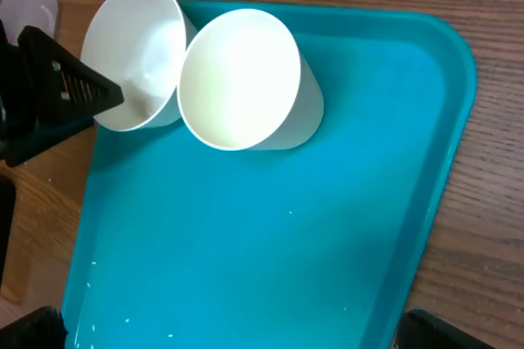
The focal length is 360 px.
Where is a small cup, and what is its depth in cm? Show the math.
Position in the image: (249, 93)
Opposite edges: (183, 118), (303, 58)
Apparent span = sqrt((303 - 183)^2 + (118 - 58)^2) = 134 px
Actual span ≈ 7.5 cm
Depth = focal length * actual span / apparent span = 360 * 7.5 / 134 = 20.1 cm
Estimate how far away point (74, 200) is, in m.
0.40
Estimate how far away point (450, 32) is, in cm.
20.2
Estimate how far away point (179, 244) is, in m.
0.32
